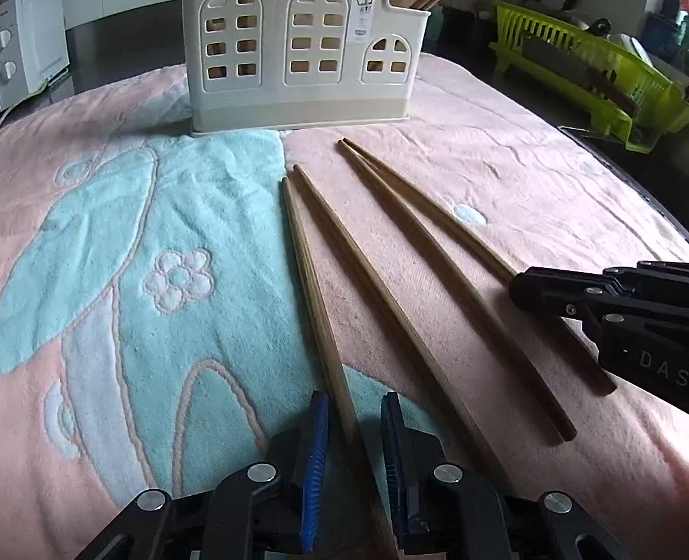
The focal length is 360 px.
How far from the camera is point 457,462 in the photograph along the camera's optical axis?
4.56 inches

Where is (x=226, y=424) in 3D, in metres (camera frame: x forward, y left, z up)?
(0.119, 0.043, -0.051)

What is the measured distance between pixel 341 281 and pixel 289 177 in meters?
0.09

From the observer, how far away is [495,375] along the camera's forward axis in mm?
142

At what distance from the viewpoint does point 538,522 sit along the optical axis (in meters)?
0.06

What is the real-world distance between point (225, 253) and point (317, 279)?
0.05 metres

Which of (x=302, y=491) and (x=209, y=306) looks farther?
(x=209, y=306)

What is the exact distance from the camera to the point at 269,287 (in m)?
0.16

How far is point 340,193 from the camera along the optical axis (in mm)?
218

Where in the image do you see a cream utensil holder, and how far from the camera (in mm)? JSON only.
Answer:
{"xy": [303, 48], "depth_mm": 232}

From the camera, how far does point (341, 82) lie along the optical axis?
0.862 feet

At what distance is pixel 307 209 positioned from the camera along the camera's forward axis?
0.20 meters

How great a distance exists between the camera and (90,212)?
0.628ft

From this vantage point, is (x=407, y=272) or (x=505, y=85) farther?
(x=505, y=85)

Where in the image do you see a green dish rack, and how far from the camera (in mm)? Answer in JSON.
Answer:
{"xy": [589, 69], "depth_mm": 476}

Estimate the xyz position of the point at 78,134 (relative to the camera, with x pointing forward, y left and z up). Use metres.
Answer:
(0.278, 0.272, 0.156)

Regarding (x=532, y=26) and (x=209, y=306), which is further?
(x=532, y=26)

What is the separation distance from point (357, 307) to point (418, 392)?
46mm

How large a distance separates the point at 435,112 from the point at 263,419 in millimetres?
333
